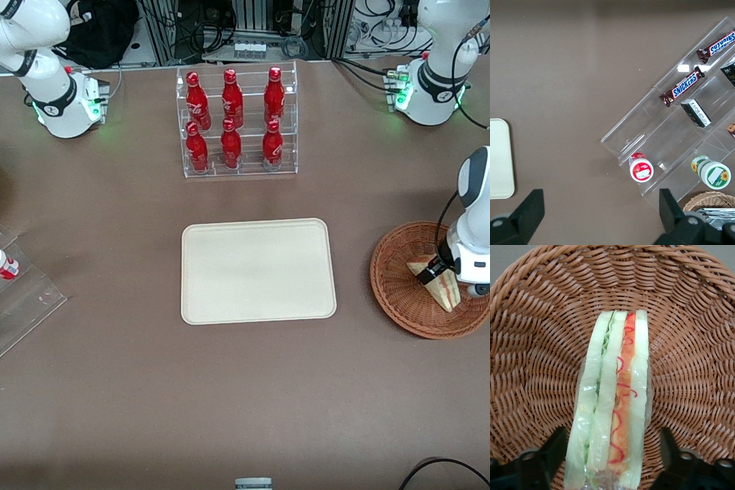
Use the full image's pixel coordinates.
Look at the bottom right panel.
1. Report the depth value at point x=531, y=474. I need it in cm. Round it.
approx. 9 cm
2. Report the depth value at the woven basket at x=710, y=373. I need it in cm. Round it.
approx. 21 cm
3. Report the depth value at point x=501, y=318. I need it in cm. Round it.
approx. 19 cm
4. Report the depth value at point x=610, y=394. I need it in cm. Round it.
approx. 14 cm
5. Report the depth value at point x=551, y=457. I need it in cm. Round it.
approx. 13 cm
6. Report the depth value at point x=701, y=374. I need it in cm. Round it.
approx. 21 cm
